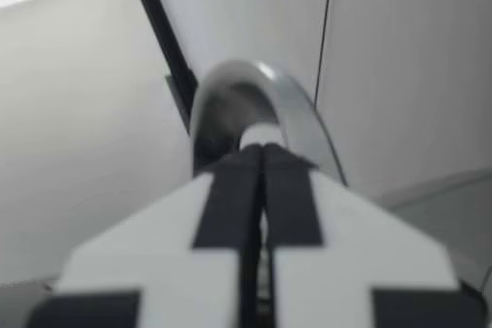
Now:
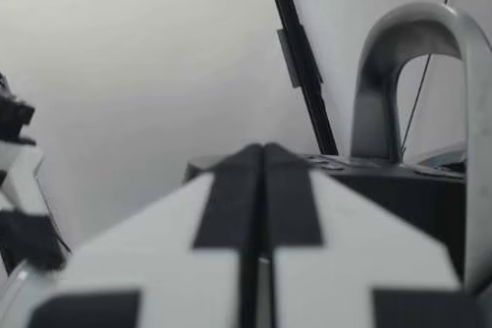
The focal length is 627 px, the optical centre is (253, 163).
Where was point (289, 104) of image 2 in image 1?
[185, 154]
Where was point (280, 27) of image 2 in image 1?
[168, 72]
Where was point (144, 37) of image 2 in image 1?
[18, 93]
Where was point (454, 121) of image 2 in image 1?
[349, 168]
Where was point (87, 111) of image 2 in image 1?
out of view
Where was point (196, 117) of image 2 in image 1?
[83, 176]
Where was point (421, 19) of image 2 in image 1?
[240, 82]
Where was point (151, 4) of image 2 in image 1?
[23, 56]
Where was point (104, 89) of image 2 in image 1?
out of view
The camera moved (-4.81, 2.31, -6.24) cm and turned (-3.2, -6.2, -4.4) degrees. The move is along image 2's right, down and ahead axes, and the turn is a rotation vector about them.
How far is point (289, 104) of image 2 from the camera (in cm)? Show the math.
In image 1: (185, 154)
Lens distortion: small
Without the rotation = (185, 154) rotated by (3.2, 6.2, 4.4) degrees = (255, 116)
Disparity in x = 255 - 289 = -34 px
Pixels from centre = 255 - 253 = 2 px
Depth = (focal length * move right - pixels from centre * move ahead) / disparity = (627 * (-4.81) - 2 * (-6.24)) / (-34) = (-3015.87 - (-12.48)) / (-34) = -3003.39 / (-34) = 88.3 cm
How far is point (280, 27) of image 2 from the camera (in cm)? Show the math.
In image 1: (168, 72)
Lens distortion: small
Without the rotation = (168, 72) rotated by (3.2, 6.2, 4.4) degrees = (244, 33)
Disparity in x = 244 - 280 = -36 px
Pixels from centre = 244 - 253 = -9 px
Depth = (focal length * move right - pixels from centre * move ahead) / disparity = (627 * (-4.81) - (-9) * (-6.24)) / (-36) = (-3015.87 - 56.16) / (-36) = -3072.03 / (-36) = 85.3 cm
